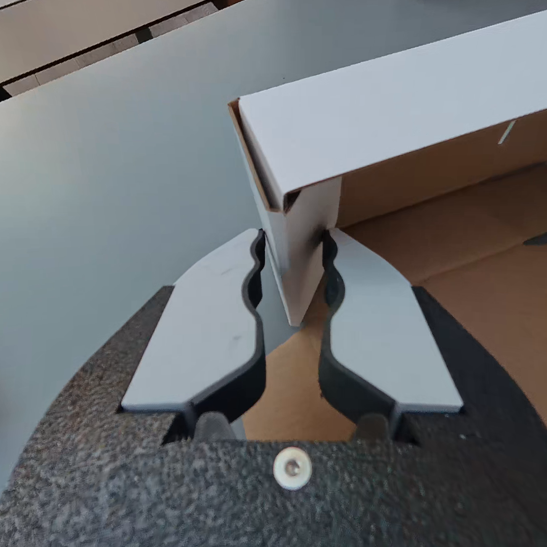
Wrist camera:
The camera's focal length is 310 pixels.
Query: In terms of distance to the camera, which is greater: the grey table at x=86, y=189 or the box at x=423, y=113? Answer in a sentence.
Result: Depth comparison of the grey table at x=86, y=189 and the box at x=423, y=113: the farther is the grey table.
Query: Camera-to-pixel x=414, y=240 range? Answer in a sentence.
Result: Along the camera's viewing axis, pixel x=414, y=240 is 7.5 in out.
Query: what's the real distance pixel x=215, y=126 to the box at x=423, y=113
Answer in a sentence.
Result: distance from pixel x=215, y=126 to the box at x=423, y=113 is roughly 7.0 in
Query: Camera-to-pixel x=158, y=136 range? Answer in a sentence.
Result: From where the picture was taken, pixel x=158, y=136 is about 9.1 in away.
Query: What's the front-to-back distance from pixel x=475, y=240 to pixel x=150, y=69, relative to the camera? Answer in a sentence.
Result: The range offset of pixel x=150, y=69 beyond pixel x=475, y=240 is 2.6 in.
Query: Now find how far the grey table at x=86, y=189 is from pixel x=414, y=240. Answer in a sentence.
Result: In the real scene, pixel x=414, y=240 and the grey table at x=86, y=189 are separated by 8.9 in, point to point.
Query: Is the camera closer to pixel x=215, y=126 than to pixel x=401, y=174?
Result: no
